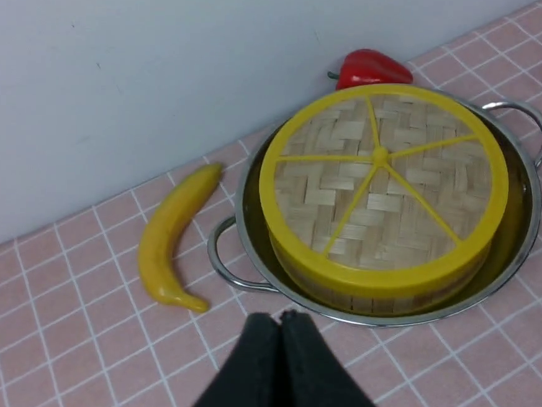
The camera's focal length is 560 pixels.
[INFO] range to the spot at column 399, row 238: 45.4 cm.
[INFO] range to the spot at column 488, row 371: 47.6 cm.
[INFO] range to the spot at column 192, row 337: 54.0 cm.
[INFO] range to the spot at column 396, row 240: 45.4 cm.
[INFO] range to the spot at column 231, row 281: 52.5 cm.
[INFO] range to the spot at column 31, row 227: 64.4 cm.
[INFO] the spot at column 67, row 133 to the spot at column 396, row 240 dist: 34.7 cm.
